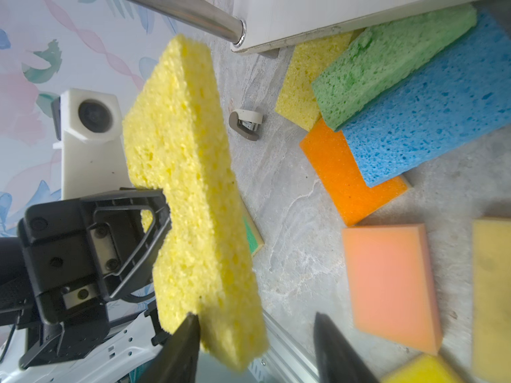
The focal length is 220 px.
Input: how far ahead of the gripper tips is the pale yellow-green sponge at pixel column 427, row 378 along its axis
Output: 4.8 centimetres
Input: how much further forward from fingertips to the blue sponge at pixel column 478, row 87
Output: 11.6 centimetres
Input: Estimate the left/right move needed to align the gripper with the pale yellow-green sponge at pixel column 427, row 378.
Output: right: 15.5 centimetres
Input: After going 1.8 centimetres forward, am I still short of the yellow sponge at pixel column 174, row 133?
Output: yes
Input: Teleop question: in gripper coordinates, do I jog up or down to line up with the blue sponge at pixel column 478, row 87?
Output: up
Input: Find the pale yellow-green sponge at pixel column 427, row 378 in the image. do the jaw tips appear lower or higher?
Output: higher
